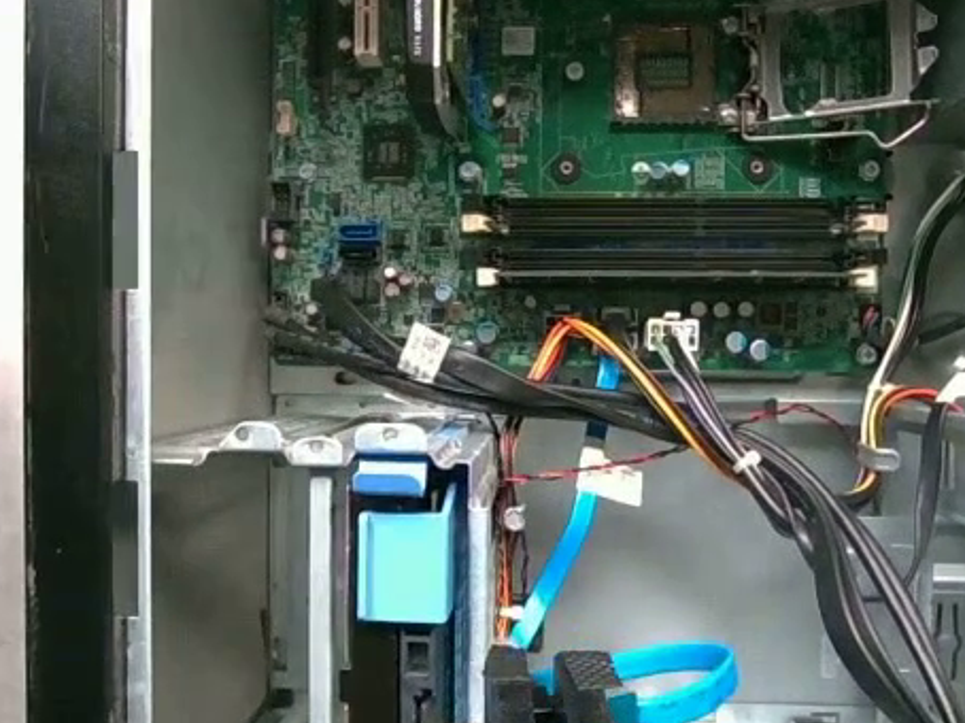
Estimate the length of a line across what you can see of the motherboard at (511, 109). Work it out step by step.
Real span ~ 24.7 cm
Opposite edges: (275, 109), (927, 109)
Span in the image = 927 - 275 = 652 px
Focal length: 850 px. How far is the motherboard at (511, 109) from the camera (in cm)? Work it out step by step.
Distance from the camera = focal length * real span / span in the image = 850 * 24.7 / 652 = 32.2 cm
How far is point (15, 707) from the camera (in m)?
0.38
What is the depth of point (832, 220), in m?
0.32
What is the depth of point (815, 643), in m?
0.35
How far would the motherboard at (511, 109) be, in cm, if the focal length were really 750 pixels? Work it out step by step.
Distance from the camera = focal length * real span / span in the image = 750 * 24.7 / 652 = 28.4 cm
